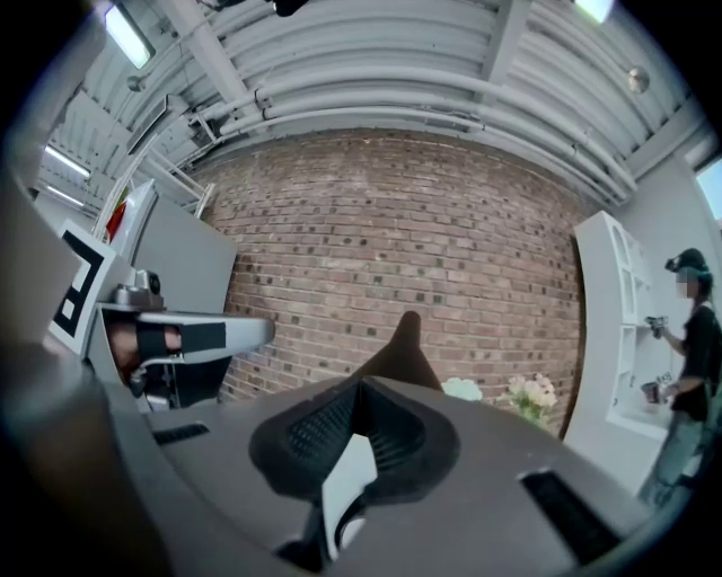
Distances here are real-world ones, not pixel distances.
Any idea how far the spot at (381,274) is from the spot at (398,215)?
about 12.7 inches
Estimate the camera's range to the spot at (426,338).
about 27.3 inches
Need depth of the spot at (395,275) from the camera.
about 29.7 inches
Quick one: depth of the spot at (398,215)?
about 31.9 inches
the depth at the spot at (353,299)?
about 29.7 inches
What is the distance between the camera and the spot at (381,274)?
about 30.0 inches
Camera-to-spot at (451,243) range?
about 29.9 inches
